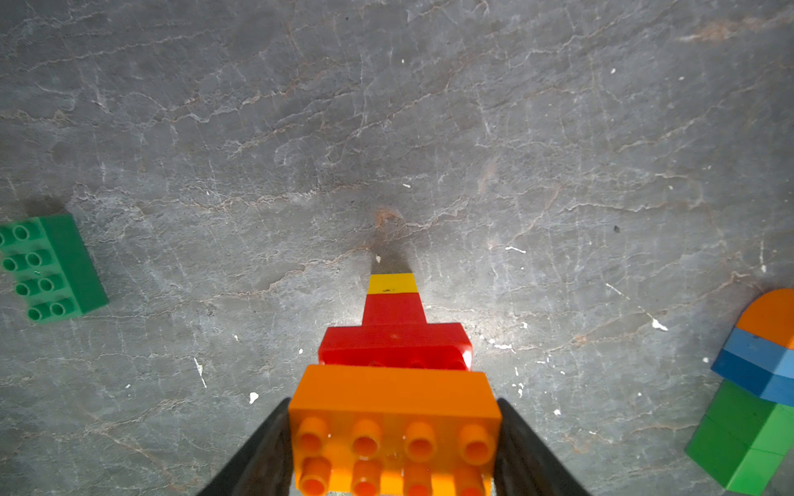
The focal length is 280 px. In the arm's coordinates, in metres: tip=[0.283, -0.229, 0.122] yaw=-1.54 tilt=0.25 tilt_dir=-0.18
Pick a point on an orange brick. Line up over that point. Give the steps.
Orange brick: at (393, 387)
Going straight down, the gripper lands at: (394, 408)
Gap right in the image ≈ -0.001 m
Gap up in the image ≈ 0.011 m
Image right, in the arm's axes = (cos(yaw), sin(yaw)) = (cos(-1.54), sin(-1.54)) = (0.031, -1.000)
Image up, in the arm's axes = (-sin(yaw), cos(yaw)) = (1.000, 0.031)
Move = gap right × image right + gap up × image up = -0.001 × (0.031, -1.000) + 0.011 × (1.000, 0.031) = (0.011, 0.001) m
New position = tip + move = (0.283, -0.229) + (0.011, 0.001) = (0.294, -0.228) m
Length of the move = √(0.011² + 0.001²) = 0.011 m
Already lined up (within 0.02 m)? 0.011 < 0.02, so yes
